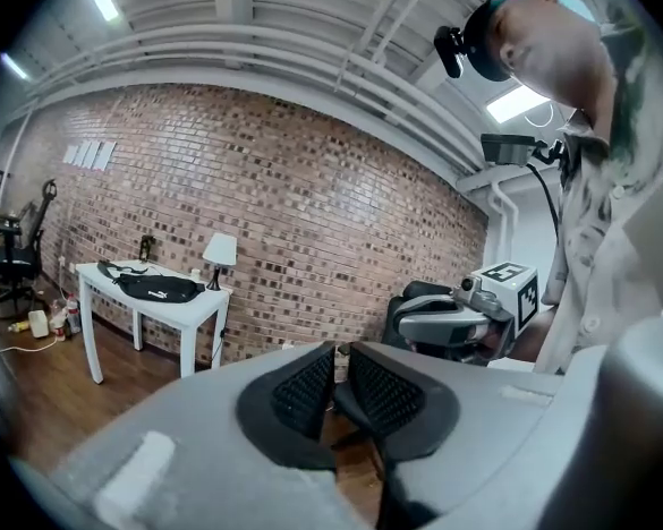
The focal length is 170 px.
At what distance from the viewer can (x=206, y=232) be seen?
106.3cm

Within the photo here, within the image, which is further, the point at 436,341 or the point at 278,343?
the point at 278,343

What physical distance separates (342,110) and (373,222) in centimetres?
109.5

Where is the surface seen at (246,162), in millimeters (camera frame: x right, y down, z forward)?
(-639, -760, 1092)

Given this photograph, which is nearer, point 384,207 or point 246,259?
point 246,259

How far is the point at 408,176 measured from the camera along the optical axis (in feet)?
4.79

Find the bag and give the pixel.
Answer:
[156, 288]

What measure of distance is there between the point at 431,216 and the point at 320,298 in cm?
135.6

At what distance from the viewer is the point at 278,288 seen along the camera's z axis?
122.1cm

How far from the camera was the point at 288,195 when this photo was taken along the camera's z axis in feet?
3.92

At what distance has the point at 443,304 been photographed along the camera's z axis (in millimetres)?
192

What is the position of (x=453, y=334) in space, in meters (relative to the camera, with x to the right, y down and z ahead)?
(0.123, 0.072, 0.144)

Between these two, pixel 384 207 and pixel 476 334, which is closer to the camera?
pixel 476 334

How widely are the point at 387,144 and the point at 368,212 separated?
745mm

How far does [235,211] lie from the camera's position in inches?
43.49

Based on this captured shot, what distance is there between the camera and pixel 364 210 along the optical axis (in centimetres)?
135.7

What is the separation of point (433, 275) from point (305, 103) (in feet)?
6.70

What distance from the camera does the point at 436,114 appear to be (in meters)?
1.03
